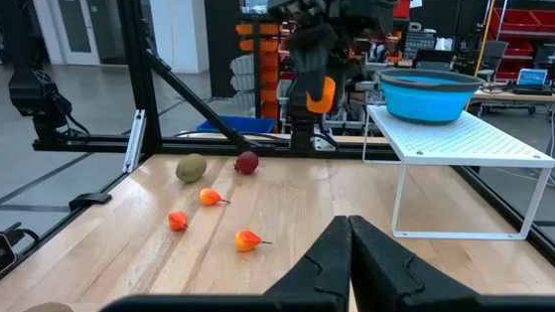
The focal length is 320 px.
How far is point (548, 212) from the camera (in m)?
2.31
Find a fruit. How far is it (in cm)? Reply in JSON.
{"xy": [246, 165], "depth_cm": 67.4}
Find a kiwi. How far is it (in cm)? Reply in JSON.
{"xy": [193, 165], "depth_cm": 63.6}
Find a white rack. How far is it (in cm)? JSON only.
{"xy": [467, 142], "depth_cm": 50.4}
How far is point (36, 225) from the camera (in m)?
1.86
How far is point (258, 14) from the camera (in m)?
2.39
